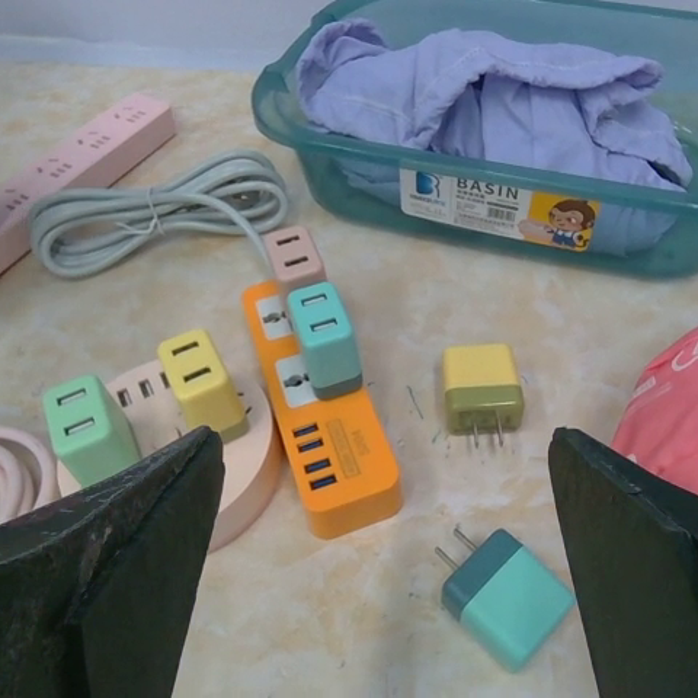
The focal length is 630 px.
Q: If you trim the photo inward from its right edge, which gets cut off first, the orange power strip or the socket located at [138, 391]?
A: the orange power strip
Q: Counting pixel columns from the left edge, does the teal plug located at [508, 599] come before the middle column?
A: no
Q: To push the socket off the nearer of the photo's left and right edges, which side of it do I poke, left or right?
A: right
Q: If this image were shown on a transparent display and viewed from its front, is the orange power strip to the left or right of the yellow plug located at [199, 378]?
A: right
